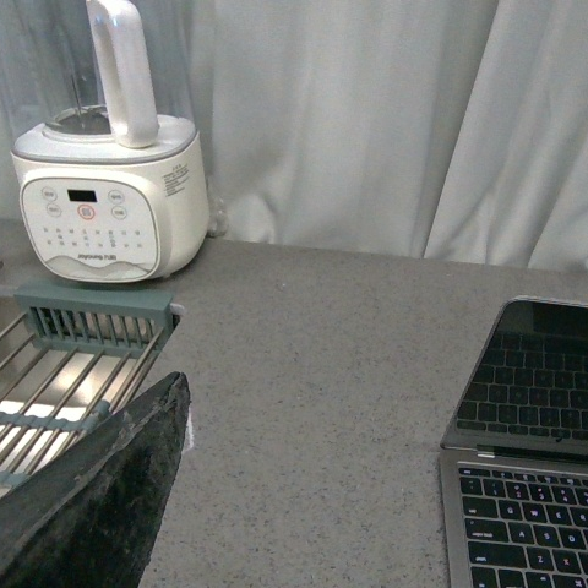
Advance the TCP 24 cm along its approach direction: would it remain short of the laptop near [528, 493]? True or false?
false
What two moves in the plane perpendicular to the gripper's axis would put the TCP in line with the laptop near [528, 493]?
right by 14.4 cm / down by 27.1 cm
